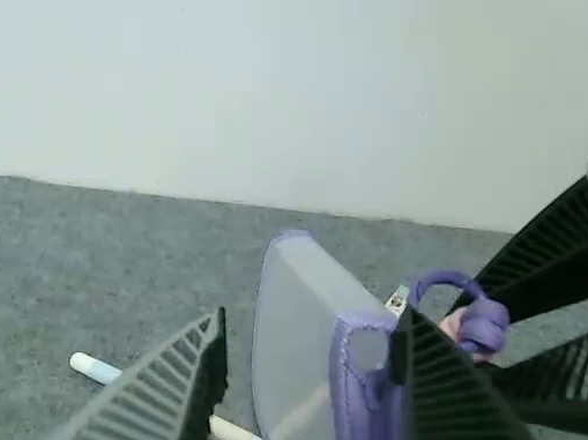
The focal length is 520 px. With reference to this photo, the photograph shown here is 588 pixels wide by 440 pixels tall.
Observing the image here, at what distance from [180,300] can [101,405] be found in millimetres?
320

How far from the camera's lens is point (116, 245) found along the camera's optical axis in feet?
1.43

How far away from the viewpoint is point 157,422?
0.283 feet

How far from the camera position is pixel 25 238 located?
16.30 inches

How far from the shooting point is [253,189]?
1.800 ft

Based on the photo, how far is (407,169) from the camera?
0.59 meters

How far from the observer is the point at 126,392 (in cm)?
9.2

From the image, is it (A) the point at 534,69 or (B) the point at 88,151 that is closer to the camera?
(B) the point at 88,151

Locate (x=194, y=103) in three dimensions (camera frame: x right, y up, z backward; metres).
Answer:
(-0.092, 0.108, -0.482)

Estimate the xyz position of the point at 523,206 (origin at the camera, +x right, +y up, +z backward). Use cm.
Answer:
(28.3, 1.7, -66.1)

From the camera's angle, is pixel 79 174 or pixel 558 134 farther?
pixel 558 134

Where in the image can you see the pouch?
[305,366]

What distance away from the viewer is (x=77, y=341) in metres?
0.34

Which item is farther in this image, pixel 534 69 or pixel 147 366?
pixel 534 69

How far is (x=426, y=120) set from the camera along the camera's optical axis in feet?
1.83

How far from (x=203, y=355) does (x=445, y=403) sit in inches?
1.82

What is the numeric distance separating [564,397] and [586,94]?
0.56 m

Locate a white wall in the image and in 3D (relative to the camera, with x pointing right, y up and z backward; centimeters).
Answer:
(246, 66), at (-4.3, 13.9, -47.6)

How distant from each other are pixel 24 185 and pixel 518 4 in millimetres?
491
